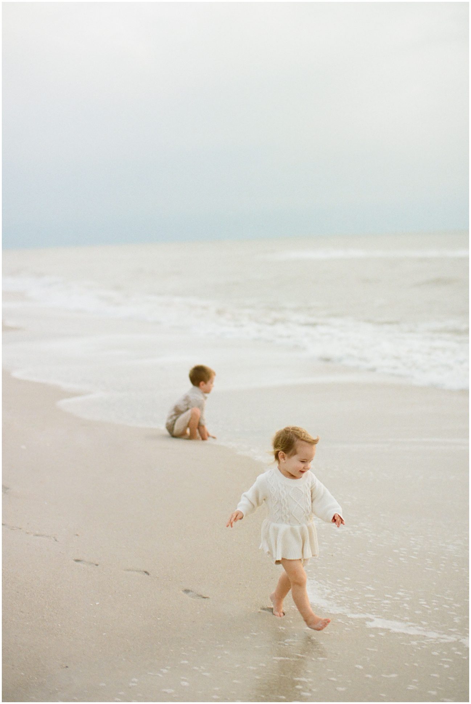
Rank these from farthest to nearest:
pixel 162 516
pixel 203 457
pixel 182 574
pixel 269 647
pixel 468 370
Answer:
pixel 468 370
pixel 203 457
pixel 162 516
pixel 182 574
pixel 269 647

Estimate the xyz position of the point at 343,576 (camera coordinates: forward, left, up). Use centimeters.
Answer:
(330, -55, -115)

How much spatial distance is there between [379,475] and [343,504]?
636 mm

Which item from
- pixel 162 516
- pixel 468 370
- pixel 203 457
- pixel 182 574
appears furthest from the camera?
pixel 468 370

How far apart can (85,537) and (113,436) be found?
6.84 feet

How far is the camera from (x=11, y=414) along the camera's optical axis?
247 inches

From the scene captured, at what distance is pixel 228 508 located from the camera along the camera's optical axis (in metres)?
4.13

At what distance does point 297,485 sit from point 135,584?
0.95 metres

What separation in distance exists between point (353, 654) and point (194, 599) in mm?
777

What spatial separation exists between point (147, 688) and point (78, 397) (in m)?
5.10

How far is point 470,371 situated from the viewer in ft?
27.1

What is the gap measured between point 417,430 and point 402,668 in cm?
351

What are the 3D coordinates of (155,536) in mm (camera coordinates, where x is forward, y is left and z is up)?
(3676, 456, -1054)

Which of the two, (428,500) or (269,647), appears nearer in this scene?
(269,647)

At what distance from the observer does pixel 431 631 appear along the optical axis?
2824 millimetres

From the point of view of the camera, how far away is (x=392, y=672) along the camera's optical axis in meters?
2.54

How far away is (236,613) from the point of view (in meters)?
2.94

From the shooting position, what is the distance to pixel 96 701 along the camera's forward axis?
2.35m

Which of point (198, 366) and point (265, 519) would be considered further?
point (198, 366)

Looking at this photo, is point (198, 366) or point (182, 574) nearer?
point (182, 574)

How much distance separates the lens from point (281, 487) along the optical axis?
116 inches

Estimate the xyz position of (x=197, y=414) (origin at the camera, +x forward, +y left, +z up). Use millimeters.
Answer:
(5625, 331, -546)

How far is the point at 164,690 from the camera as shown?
2.42 m
